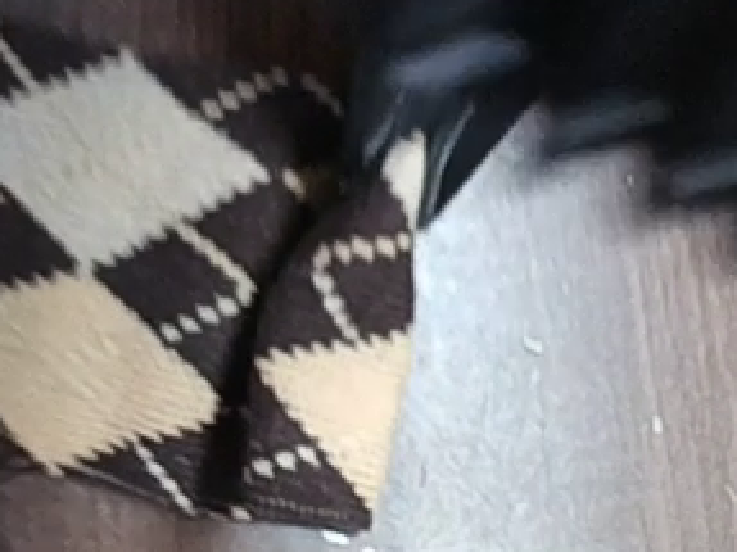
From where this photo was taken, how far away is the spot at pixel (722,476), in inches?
6.9
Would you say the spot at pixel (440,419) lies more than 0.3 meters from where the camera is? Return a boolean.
False
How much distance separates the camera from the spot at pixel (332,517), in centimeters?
13.3
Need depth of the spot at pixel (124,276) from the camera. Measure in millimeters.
137
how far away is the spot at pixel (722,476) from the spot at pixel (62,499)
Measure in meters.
0.134
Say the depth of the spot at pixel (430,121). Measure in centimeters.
13.3
